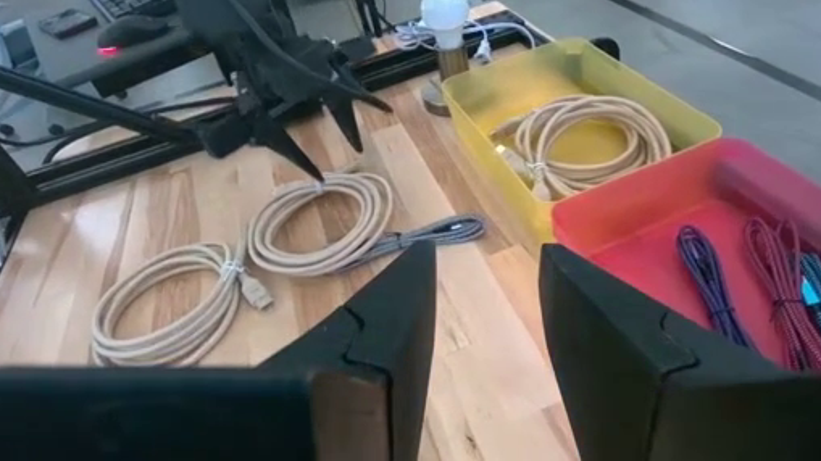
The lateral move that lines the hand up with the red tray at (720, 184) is 23.5 centimeters to the right.
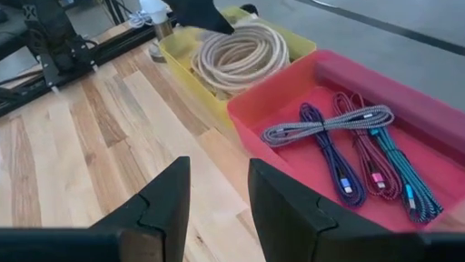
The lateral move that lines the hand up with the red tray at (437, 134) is 27.3 centimeters to the right.
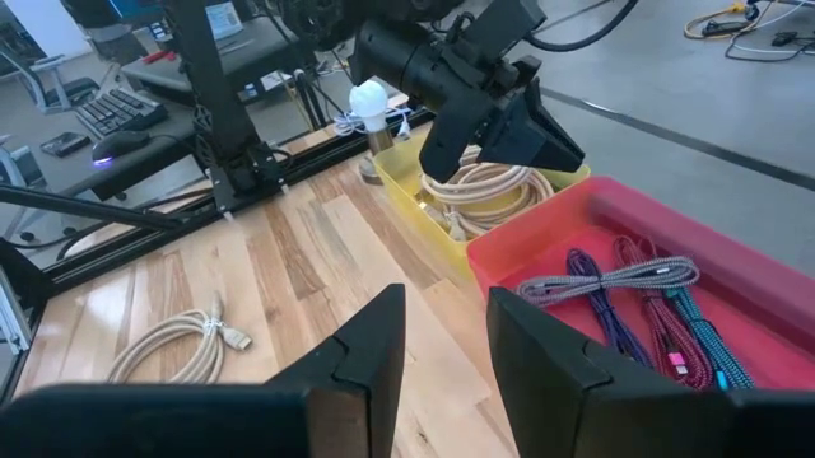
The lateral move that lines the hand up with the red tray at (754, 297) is 28.0 centimeters to the right.
